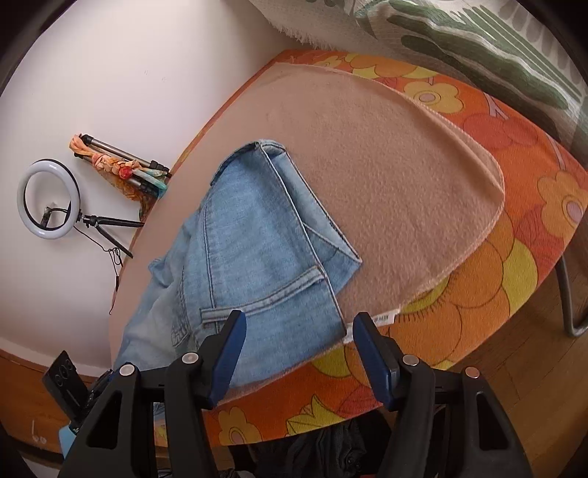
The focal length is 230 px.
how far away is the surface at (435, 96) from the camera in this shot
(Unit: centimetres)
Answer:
14.3
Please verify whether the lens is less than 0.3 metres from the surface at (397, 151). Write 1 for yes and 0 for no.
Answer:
1
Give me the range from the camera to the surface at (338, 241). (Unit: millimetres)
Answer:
151
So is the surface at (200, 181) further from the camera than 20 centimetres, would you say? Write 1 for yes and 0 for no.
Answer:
1
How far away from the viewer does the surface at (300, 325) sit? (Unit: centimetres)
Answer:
14.1
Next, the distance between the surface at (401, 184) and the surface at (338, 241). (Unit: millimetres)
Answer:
61
